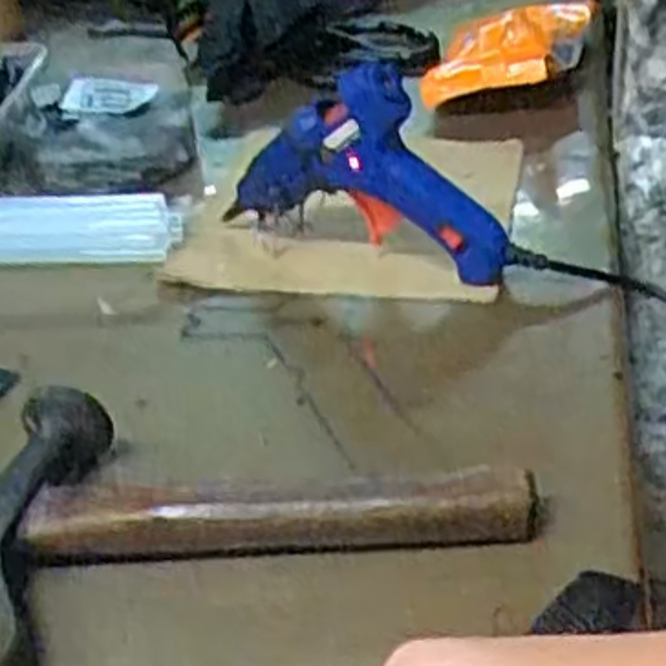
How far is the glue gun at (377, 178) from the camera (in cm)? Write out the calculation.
Edges: (242, 174), (510, 246)
Actual size ≈ 12.5 cm
Size in pixels = √((510 − 242)² + (246 − 174)²) = 278 px
Focal length ≈ 1110 px
Depth = focal length × actual size ÷ size in pixels = 1110 × 12.5 ÷ 278 = 49.9 cm
